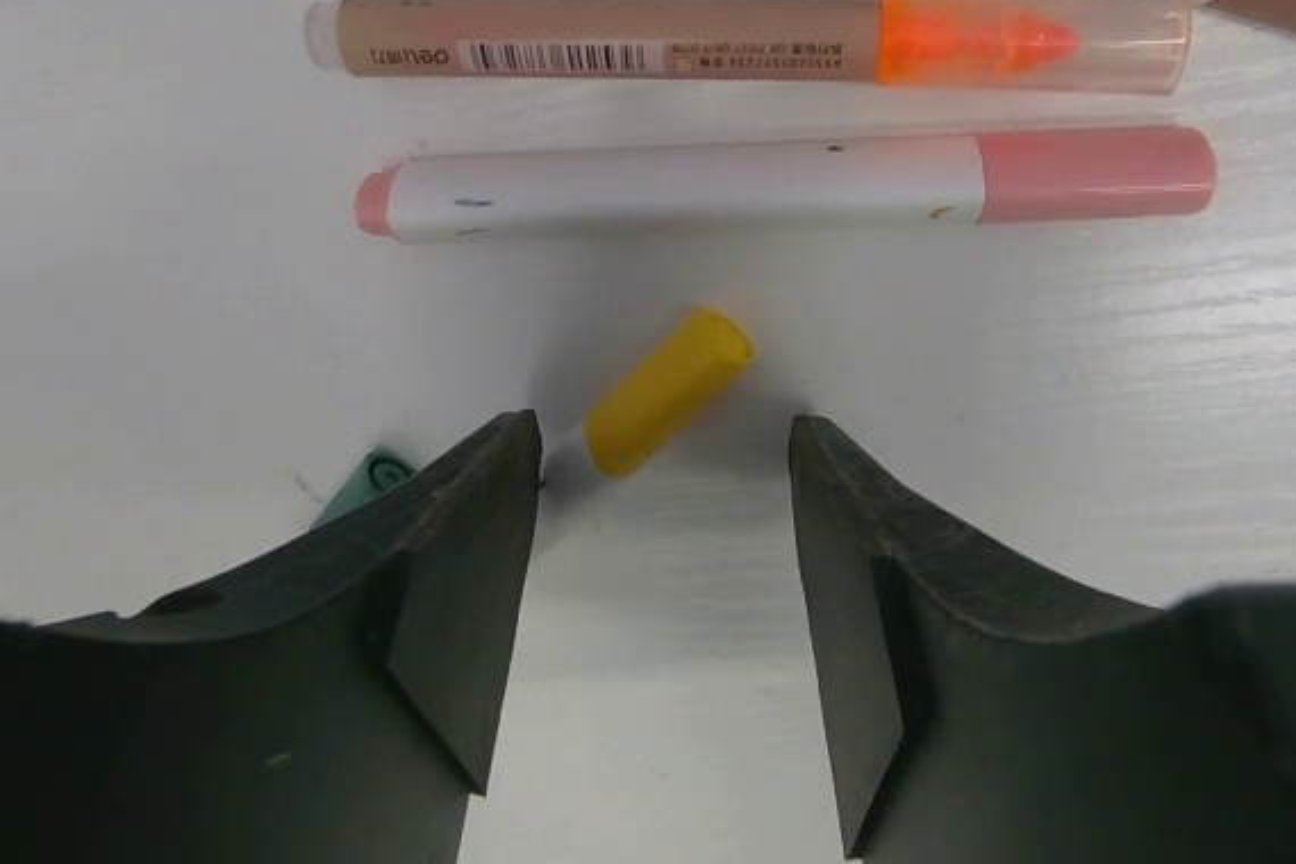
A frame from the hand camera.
- I'm curious how wide the peach pen cap at (1083, 171) is. (in mm)
- In reality, the peach pen cap at (1083, 171) is 12 mm wide.
- I'm curious how long the peach pen cap at (1083, 171) is. (in mm)
- The length of the peach pen cap at (1083, 171) is about 30 mm.
- Based on this photo, what's the distance between the peach pen cap at (1083, 171) and the orange-marked pen at (901, 39) in mm?
- The straight-line distance between the peach pen cap at (1083, 171) and the orange-marked pen at (901, 39) is 31 mm.
- In this picture, how far from the camera is the orange-marked pen at (901, 39) in mm?
- The camera depth at the orange-marked pen at (901, 39) is 116 mm.
